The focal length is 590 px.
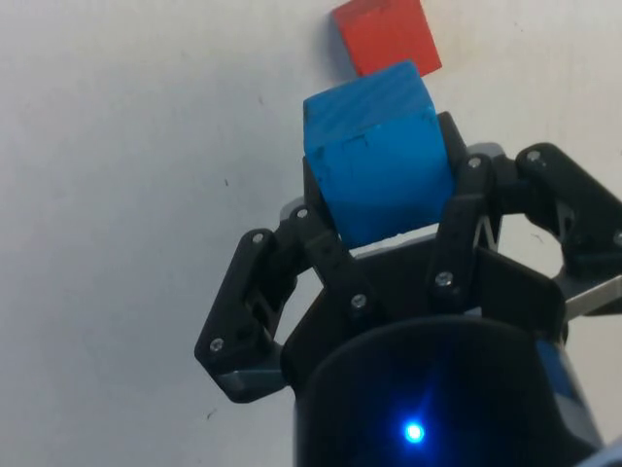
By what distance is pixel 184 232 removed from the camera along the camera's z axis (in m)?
0.471

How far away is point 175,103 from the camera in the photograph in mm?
418

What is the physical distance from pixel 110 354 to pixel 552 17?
0.444m

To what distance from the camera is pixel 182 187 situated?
0.451 m

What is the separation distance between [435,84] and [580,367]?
1.043 feet

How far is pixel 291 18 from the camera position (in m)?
0.392

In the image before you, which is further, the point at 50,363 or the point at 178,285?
the point at 50,363

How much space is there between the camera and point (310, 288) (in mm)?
510

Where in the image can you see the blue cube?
(380, 164)

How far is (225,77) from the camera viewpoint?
0.410 metres

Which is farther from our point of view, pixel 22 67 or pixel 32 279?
pixel 32 279

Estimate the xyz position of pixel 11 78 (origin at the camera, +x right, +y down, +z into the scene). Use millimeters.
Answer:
(-205, -112, 405)

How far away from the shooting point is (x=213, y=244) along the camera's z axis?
1.569 feet

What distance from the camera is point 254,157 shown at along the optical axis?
44.1 centimetres

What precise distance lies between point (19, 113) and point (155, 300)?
179 mm

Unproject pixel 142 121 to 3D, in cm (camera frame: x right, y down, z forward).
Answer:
(-12.2, -8.8, 42.4)

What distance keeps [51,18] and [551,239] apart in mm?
406

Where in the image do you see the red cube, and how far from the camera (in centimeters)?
(384, 35), 35.5 centimeters

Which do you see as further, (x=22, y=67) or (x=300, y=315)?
(x=300, y=315)
